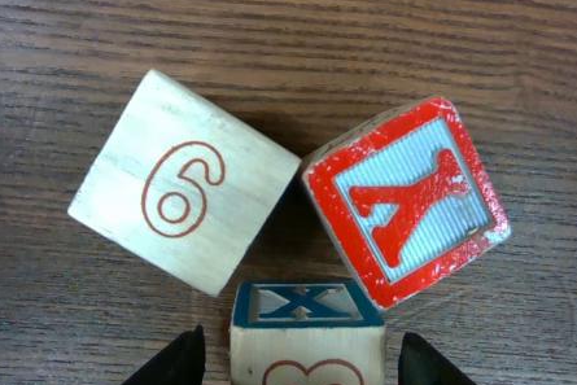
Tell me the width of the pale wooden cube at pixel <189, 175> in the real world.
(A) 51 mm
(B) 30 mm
(B) 30 mm
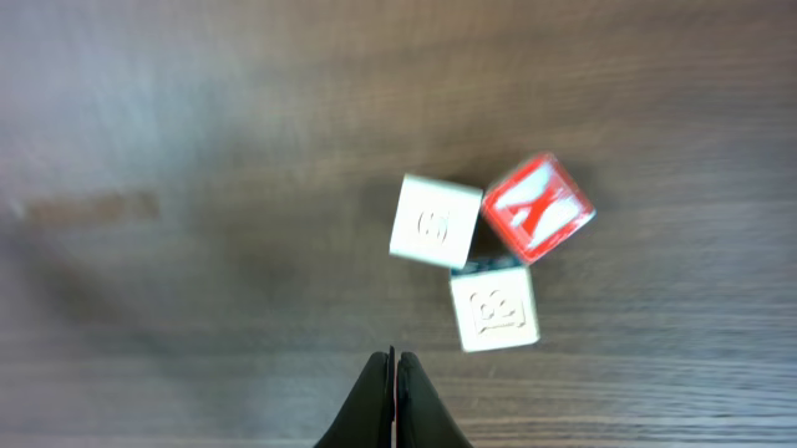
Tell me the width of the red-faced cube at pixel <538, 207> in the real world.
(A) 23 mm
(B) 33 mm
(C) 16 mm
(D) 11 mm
(B) 33 mm
